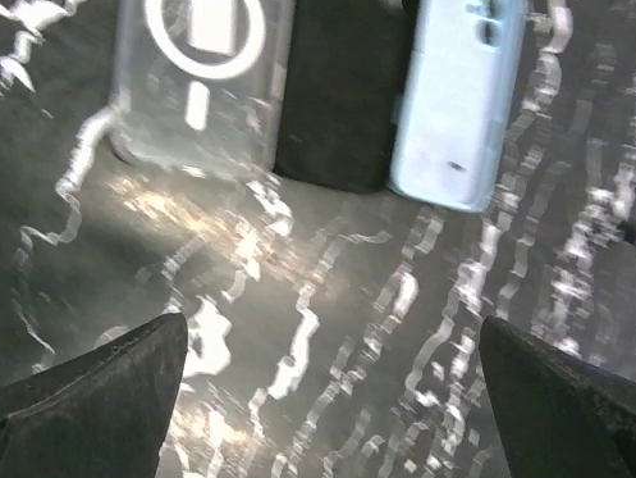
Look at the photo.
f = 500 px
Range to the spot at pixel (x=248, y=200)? The spot at pixel (x=248, y=200) sits about 10.5 inches away.
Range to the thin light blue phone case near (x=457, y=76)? The thin light blue phone case near (x=457, y=76) sits about 12.6 inches away.
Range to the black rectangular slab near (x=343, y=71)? The black rectangular slab near (x=343, y=71) sits about 11.1 inches away.
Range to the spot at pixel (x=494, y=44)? The spot at pixel (x=494, y=44) sits about 13.1 inches away.
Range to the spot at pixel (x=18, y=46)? The spot at pixel (x=18, y=46) sits about 8.5 inches away.
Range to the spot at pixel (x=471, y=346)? The spot at pixel (x=471, y=346) sits about 13.8 inches away.
